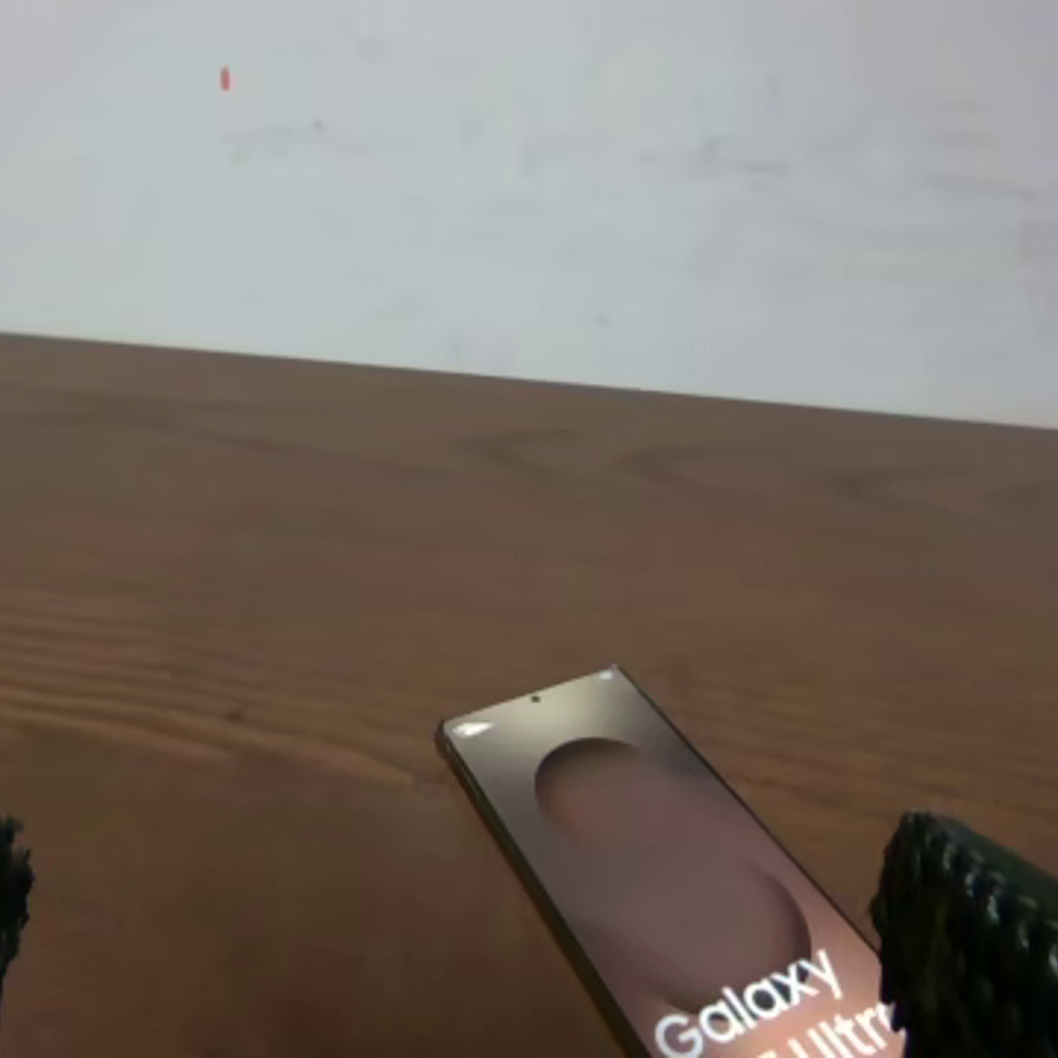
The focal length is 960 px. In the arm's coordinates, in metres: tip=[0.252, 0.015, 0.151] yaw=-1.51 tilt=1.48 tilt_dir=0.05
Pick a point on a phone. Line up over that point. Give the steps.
Phone: at (724, 959)
Where the gripper would land: below the picture
Error right in the picture ~ 0.083 m
Error up in the picture ~ 0.098 m
Picture right, in the arm's axes = (cos(yaw), sin(yaw)) = (cos(-1.51), sin(-1.51)) = (0.061, -0.998)
Picture up, in the arm's axes = (-sin(yaw), cos(yaw)) = (0.998, 0.061)
Move = error right * picture right + error up * picture up = 0.083 * (0.061, -0.998) + 0.098 * (0.998, 0.061) = (0.103, -0.077) m
Target = tip + move = (0.252, 0.015) + (0.103, -0.077) = (0.355, -0.062) m
Length of the move = sqrt(0.103**2 + (-0.077)**2) = 0.129 m
Lined up already (within 0.02 m)? 0.129 >= 0.02, so no
